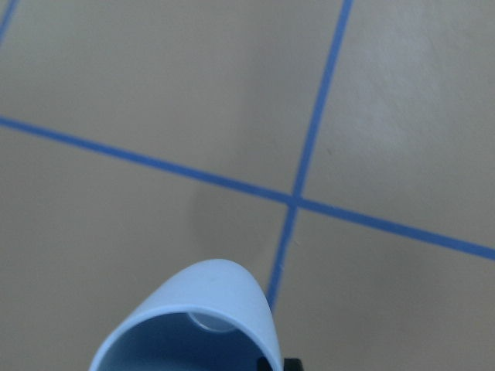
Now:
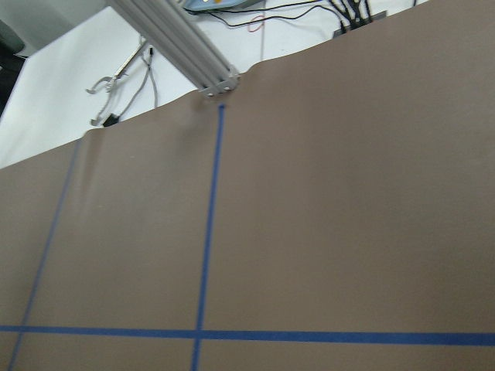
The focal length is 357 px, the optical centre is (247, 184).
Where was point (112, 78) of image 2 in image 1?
out of view
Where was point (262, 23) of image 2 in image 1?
out of view
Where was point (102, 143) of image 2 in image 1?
out of view
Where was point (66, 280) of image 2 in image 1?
out of view
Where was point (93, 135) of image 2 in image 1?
out of view
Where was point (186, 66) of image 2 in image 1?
out of view
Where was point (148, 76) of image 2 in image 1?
out of view
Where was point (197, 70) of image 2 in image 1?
out of view
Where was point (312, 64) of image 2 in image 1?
out of view
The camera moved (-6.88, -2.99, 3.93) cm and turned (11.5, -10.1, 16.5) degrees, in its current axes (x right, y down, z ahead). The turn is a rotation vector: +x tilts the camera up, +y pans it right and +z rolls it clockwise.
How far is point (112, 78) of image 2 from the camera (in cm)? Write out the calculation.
Same point in image 1: out of view, so can't triangulate
Depth by eye ≈ 91.4 cm
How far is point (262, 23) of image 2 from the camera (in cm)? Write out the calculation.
Same point in image 1: out of view, so can't triangulate
Depth by eye ≈ 73.0 cm
